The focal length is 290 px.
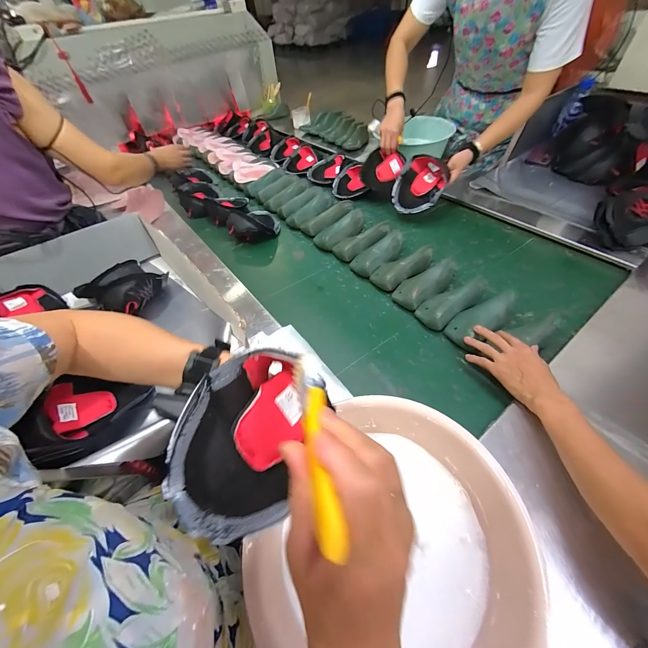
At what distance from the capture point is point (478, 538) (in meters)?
0.365

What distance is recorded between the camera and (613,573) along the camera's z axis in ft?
1.238

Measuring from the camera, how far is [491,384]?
1.891 ft

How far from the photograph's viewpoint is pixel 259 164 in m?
1.283

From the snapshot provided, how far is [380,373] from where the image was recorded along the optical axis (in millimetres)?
612

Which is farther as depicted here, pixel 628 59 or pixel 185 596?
pixel 628 59

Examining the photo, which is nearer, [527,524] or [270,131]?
[527,524]

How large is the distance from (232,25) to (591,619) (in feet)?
8.167

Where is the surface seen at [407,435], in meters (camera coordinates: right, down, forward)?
(0.126, 0.169, 0.436)

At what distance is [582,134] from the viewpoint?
39.60 inches

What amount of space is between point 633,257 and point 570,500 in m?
0.706

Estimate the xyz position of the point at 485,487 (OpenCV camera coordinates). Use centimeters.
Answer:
(20.1, 20.3, 35.8)

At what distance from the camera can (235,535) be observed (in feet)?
0.743

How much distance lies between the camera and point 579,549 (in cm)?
39.2

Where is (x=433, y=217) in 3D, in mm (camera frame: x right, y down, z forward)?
(384, -373, 1006)

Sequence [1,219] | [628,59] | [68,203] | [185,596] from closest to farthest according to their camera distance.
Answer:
[185,596]
[1,219]
[68,203]
[628,59]

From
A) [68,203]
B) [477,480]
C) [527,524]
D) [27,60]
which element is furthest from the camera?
[27,60]

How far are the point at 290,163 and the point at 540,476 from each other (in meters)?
1.454

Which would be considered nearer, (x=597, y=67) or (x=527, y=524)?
(x=527, y=524)

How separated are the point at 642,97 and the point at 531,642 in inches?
63.79

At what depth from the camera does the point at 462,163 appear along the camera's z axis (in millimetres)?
909

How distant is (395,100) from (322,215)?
18.80 inches

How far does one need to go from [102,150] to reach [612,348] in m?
1.411
